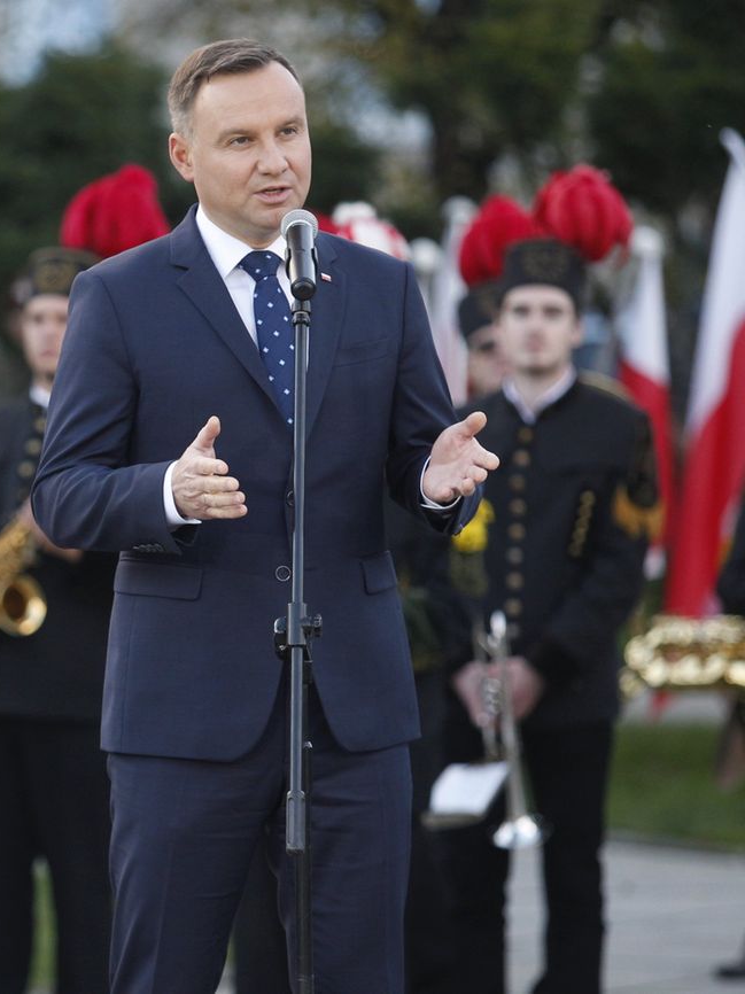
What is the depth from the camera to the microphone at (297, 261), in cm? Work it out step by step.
Edges: (300, 208), (300, 301)
Physical size across the view: about 15.4 cm
Size in the image = 301 - 208 = 93 px
Focal length: about 4820 px
Depth = focal length * physical size / size in the image = 4820 * 15.4 / 93 = 798.2 cm
